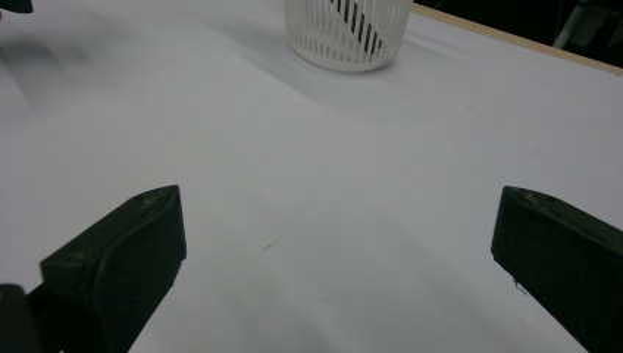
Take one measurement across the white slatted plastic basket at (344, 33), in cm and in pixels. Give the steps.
Actual size ≈ 11.4 cm
Edges: (288, 36), (403, 36)
Size in pixels = 403 − 288 = 115 px
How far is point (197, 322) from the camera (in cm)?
15.0
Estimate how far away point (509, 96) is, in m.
0.29
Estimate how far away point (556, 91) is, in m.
0.30
